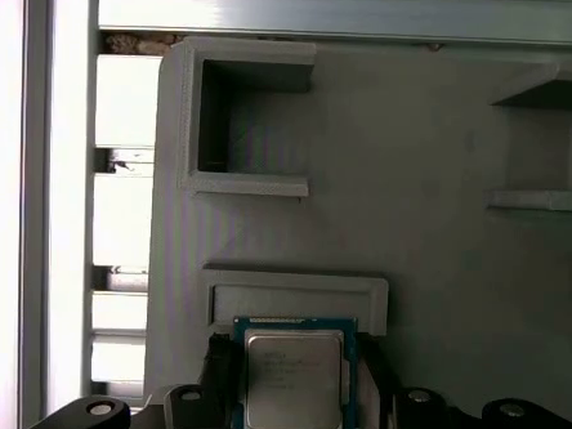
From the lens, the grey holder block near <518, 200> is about 14.8 centimeters away.
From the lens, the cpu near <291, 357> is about 15.6 centimeters away.
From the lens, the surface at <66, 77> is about 16.9 centimeters away.
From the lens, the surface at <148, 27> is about 16.8 centimeters away.
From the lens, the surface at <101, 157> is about 17.4 centimeters away.
